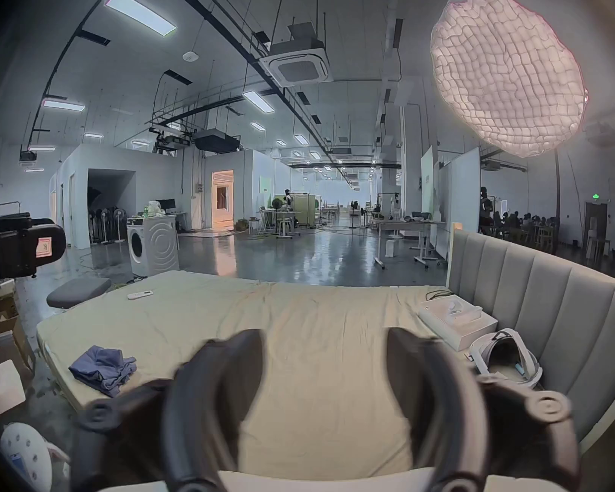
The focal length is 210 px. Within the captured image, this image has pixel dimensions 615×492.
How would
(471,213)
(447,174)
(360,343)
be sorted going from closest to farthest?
(360,343), (471,213), (447,174)

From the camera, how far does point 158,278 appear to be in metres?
1.254

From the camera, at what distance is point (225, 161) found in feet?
22.926

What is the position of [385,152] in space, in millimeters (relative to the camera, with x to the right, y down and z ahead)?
(2489, -3024, 6224)

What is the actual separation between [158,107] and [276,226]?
563.6cm

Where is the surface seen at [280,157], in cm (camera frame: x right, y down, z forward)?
(-100.4, -317.8, 724.3)

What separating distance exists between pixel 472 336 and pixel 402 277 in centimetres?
231.5

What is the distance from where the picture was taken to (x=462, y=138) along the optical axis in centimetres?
487.4

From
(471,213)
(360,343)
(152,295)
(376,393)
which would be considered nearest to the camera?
(376,393)

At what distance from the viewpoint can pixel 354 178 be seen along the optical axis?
668.3 cm

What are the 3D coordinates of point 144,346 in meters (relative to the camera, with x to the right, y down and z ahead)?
(-0.581, 0.355, 0.566)

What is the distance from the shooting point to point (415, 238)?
549.9cm

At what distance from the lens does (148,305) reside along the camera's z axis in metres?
0.868

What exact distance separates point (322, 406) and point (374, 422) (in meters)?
0.130

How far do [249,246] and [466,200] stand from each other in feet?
14.700

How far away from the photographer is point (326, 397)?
450 millimetres

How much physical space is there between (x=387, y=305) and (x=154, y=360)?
0.969 m

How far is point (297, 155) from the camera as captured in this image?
713.0 centimetres

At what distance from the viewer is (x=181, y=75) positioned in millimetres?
3941

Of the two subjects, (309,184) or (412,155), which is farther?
(309,184)

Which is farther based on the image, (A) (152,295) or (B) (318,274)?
(B) (318,274)

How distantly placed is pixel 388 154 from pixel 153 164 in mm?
7821

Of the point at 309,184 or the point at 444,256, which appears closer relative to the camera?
the point at 444,256
